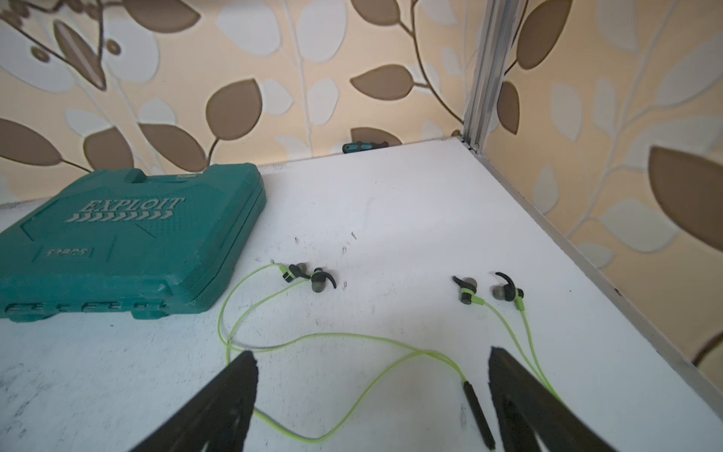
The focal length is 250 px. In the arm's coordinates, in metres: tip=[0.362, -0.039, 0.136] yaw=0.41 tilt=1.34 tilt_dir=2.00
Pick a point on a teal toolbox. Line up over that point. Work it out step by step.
Teal toolbox: at (117, 242)
Going straight down, the gripper lands at: (381, 449)
Offset right in the picture: about -0.262 m
Offset up in the picture: about 0.143 m
Picture right, in the arm's axes = (cos(yaw), sin(yaw)) = (cos(0.41), sin(0.41)) = (0.917, 0.399)
Picture up, in the arm's axes = (-sin(yaw), cos(yaw)) = (-0.399, 0.917)
Move = offset right * picture right + offset up * picture up = -0.262 * (0.917, 0.399) + 0.143 * (-0.399, 0.917) = (-0.297, 0.027) m
New position = tip + move = (0.362, -0.039) + (-0.297, 0.027) = (0.065, -0.012) m
Length of the move = sqrt((-0.297)^2 + 0.027^2) = 0.298 m
Lined up before the move (within 0.02 m)? 0.298 >= 0.02, so no
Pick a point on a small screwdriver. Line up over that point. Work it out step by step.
Small screwdriver: at (364, 146)
Going straight down, the gripper lands at: (381, 449)
Offset right in the picture: about -0.016 m
Offset up in the picture: about 0.421 m
Picture right, in the arm's axes = (cos(yaw), sin(yaw)) = (cos(0.41), sin(0.41)) = (0.917, 0.399)
Picture up, in the arm's axes = (-sin(yaw), cos(yaw)) = (-0.399, 0.917)
Move = offset right * picture right + offset up * picture up = -0.016 * (0.917, 0.399) + 0.421 * (-0.399, 0.917) = (-0.183, 0.380) m
New position = tip + move = (0.362, -0.039) + (-0.183, 0.380) = (0.179, 0.341) m
Length of the move = sqrt((-0.183)^2 + 0.380^2) = 0.422 m
Lined up before the move (within 0.02 m)? 0.422 >= 0.02, so no
